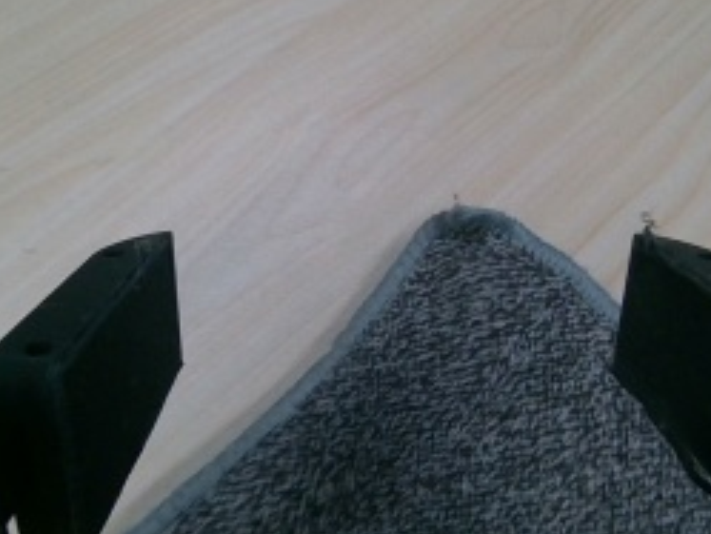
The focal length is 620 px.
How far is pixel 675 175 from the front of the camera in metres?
0.191

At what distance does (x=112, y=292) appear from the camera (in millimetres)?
80

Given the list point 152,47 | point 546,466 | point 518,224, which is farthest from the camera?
point 152,47

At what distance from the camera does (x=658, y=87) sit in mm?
203

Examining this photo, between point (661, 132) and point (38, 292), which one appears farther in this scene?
point (661, 132)

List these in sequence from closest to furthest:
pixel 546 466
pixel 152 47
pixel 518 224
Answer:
pixel 546 466 < pixel 518 224 < pixel 152 47

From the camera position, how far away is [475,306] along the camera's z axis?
17.0cm

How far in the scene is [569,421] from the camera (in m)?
0.159

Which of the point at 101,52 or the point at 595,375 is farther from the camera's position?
the point at 101,52

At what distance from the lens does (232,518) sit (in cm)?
14.9

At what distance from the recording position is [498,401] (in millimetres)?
161

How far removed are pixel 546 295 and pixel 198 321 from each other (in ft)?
0.314

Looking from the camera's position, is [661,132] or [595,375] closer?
[595,375]

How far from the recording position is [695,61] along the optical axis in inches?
8.15

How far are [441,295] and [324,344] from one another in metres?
0.035

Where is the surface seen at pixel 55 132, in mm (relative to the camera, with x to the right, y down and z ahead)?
(-93, -42, 189)

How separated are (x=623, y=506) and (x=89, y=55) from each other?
0.205 meters

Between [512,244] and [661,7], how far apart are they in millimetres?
113

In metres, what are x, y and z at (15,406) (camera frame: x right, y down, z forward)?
(-0.036, 0.015, 0.066)

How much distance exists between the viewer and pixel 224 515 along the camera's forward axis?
0.491 ft

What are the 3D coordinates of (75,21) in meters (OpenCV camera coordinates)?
(-0.095, -0.084, 0.206)

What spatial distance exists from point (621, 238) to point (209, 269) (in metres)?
0.119

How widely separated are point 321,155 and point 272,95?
0.027m
